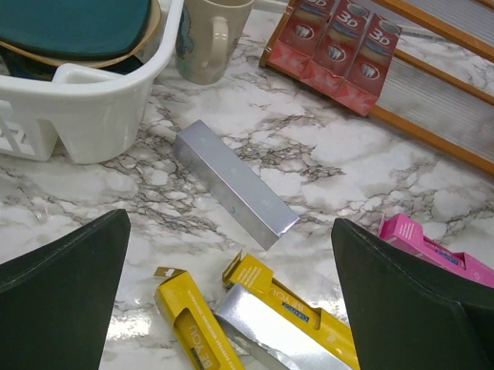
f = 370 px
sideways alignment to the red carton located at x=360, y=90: 17.2 cm to the right
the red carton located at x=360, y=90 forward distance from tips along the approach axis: 35.3 cm
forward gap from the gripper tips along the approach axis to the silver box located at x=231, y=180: 18.9 cm
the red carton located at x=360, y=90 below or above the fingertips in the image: above
